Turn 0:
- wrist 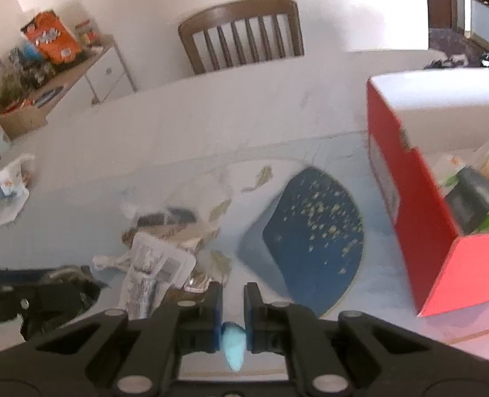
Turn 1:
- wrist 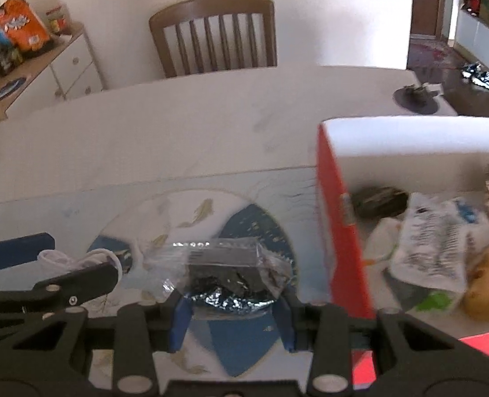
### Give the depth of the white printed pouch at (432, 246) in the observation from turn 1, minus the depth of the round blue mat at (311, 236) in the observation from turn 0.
-8.4 cm

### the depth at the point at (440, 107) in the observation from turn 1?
Roughly 48.1 cm

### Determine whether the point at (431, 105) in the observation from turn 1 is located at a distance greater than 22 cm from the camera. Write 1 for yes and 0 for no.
1

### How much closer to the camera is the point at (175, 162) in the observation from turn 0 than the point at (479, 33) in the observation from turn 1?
145.4 cm

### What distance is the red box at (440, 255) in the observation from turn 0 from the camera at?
Roughly 18.5 cm

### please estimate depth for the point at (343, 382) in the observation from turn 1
Roughly 5.6 cm

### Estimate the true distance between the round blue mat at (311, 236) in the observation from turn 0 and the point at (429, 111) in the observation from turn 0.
Roughly 19.6 cm

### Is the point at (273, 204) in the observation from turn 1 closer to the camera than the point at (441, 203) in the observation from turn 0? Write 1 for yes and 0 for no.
0

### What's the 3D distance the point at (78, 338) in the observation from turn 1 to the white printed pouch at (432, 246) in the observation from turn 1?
Roughly 26.1 cm

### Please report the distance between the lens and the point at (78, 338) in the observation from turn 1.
Roughly 7.0 cm

